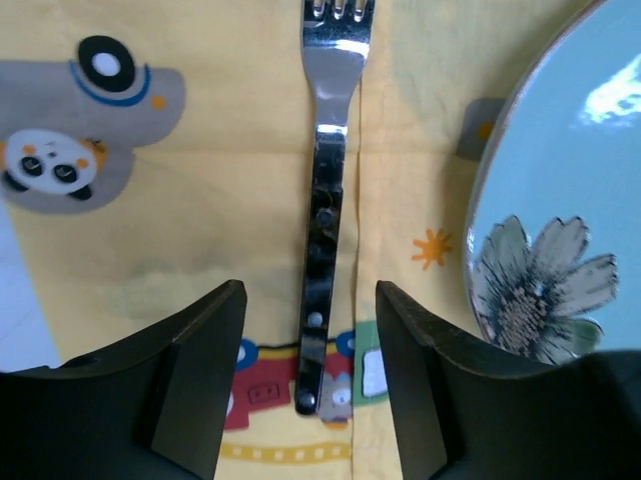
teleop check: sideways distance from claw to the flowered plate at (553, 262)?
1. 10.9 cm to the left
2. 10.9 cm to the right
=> 2. 10.9 cm to the right
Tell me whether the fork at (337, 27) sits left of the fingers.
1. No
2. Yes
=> 1. No
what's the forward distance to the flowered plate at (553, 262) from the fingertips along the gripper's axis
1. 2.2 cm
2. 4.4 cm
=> 1. 2.2 cm
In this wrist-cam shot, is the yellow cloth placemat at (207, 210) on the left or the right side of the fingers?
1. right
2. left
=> 2. left
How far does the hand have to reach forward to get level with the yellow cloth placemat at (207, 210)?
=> 2.4 cm
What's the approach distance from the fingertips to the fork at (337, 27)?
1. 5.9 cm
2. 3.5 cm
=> 1. 5.9 cm
